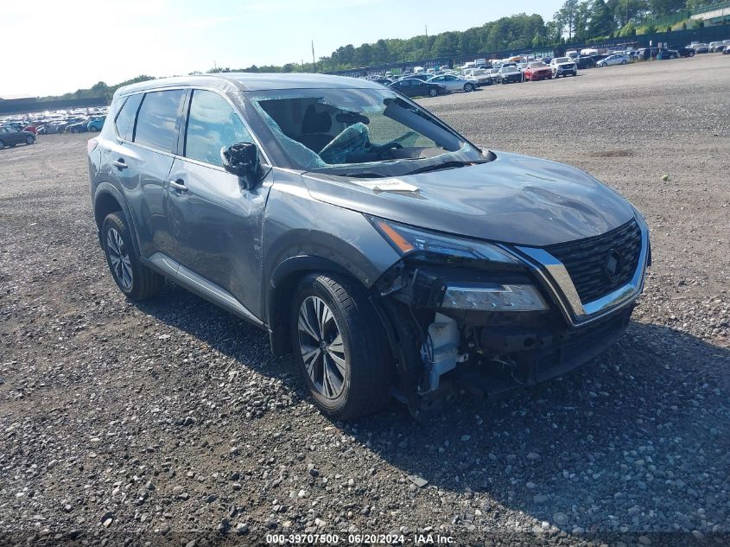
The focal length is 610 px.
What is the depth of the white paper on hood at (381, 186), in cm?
353.3
